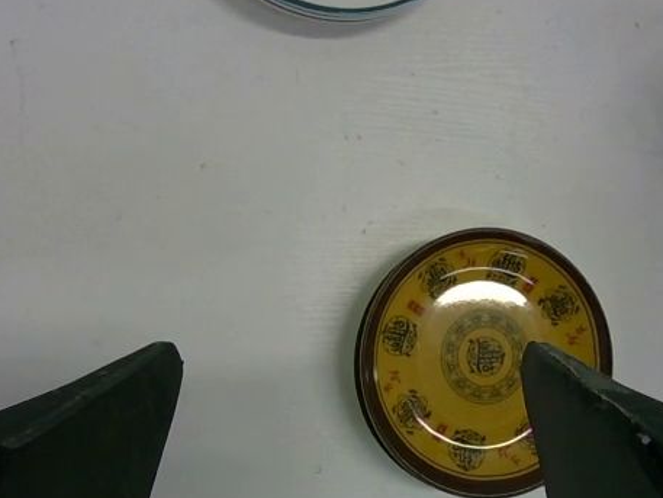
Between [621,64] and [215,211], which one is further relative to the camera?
[621,64]

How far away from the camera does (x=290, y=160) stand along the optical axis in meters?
0.339

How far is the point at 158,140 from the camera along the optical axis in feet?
1.088

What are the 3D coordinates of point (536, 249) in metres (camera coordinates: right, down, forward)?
(0.117, 0.000, 0.318)

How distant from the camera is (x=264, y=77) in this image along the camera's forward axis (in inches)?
13.54

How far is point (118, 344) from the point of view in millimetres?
313

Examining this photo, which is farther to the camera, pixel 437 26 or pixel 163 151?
pixel 437 26

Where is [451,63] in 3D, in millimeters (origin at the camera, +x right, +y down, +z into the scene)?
(76, -116, 360)

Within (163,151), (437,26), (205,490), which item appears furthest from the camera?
(437,26)

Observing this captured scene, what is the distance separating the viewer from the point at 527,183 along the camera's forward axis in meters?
0.355

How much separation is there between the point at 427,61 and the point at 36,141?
0.756 feet

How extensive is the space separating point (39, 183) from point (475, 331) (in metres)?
0.254

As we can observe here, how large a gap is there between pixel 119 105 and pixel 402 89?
165mm

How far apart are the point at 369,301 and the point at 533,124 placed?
0.156m

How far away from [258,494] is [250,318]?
0.099m

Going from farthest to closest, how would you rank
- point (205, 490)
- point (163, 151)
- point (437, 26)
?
point (437, 26), point (163, 151), point (205, 490)

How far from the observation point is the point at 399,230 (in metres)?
0.341

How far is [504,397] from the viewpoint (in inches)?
12.40

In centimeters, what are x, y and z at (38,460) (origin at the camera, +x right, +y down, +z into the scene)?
(-4.6, 3.3, 8.9)

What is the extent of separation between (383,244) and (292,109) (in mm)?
96

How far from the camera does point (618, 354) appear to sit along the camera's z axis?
34.7 cm

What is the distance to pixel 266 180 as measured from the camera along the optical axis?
0.336 m

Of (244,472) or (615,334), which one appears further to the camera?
(615,334)
